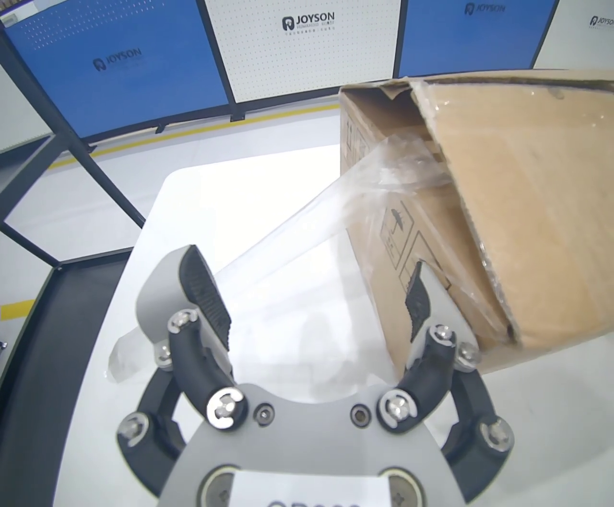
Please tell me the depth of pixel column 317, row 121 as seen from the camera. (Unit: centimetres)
198.6 centimetres
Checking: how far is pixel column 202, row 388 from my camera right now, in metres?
0.063 metres
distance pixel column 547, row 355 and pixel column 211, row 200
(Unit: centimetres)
48.6 centimetres
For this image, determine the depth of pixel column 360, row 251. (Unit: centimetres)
25.8 centimetres
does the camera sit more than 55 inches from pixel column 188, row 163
yes
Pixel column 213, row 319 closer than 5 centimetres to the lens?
no
